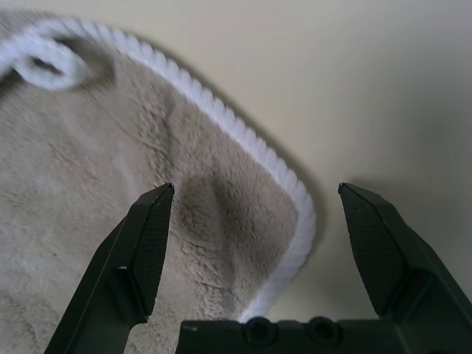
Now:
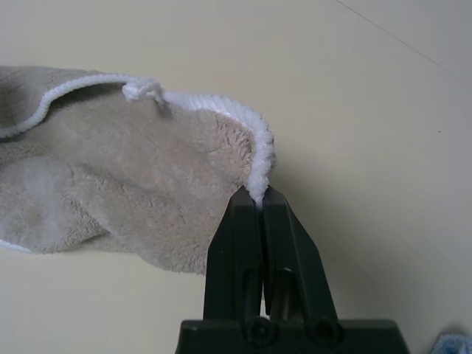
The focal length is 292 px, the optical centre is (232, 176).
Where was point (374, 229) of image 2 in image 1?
out of view
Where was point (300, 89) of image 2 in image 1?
out of view
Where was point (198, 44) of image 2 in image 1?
out of view
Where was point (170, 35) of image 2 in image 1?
out of view
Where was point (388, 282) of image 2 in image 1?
out of view
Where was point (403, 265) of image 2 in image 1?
out of view
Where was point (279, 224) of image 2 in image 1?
on the gripper
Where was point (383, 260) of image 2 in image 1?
out of view
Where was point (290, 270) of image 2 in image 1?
on the gripper
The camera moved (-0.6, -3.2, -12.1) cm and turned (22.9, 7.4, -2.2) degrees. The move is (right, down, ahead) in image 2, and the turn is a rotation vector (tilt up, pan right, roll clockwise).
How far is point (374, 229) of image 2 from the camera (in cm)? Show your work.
Same point in image 1: out of view, so can't triangulate
Depth by eye ≈ 24.8 cm
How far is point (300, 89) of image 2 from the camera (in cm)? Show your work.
Same point in image 1: out of view, so can't triangulate
Depth by eye ≈ 27.1 cm
